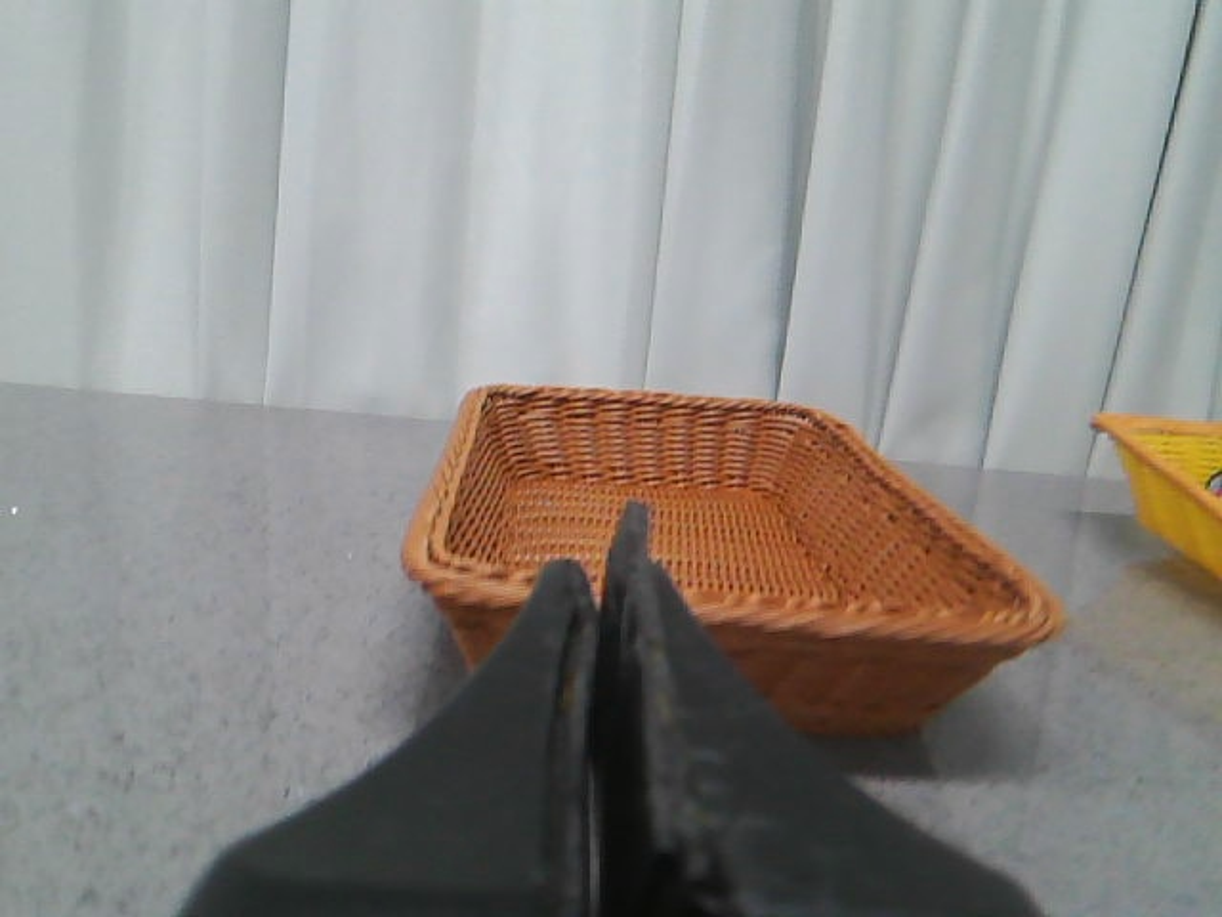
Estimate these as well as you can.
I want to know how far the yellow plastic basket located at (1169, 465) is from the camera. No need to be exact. roughly 22 inches
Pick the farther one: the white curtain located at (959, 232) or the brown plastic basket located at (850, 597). the white curtain
